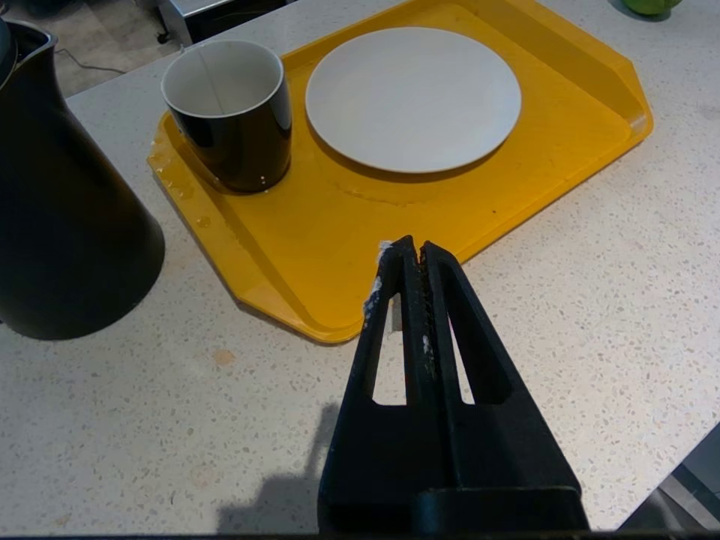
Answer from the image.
Prompt: In this photo, which way must the yellow tray located at <290, 238> travel vertically to reach the black mug: up or down?
Response: up

Prompt: Tell me if the kettle is up or down from the black mug in this photo.
Response: down

Prompt: Look at the black mug: is the kettle to its left or its right in the photo?
Response: left

Prompt: Fingers open to 20 cm. Is the black mug too wide for them?
Response: No

